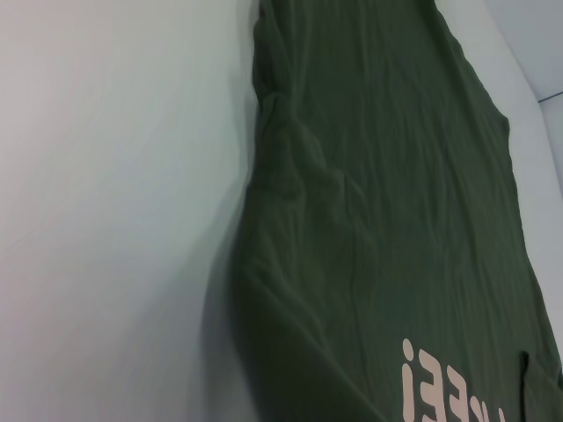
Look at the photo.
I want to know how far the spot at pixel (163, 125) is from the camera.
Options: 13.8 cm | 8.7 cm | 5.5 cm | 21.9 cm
21.9 cm
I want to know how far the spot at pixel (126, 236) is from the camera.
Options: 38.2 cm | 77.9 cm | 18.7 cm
18.7 cm
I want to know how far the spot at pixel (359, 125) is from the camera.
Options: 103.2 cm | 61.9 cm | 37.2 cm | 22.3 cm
37.2 cm
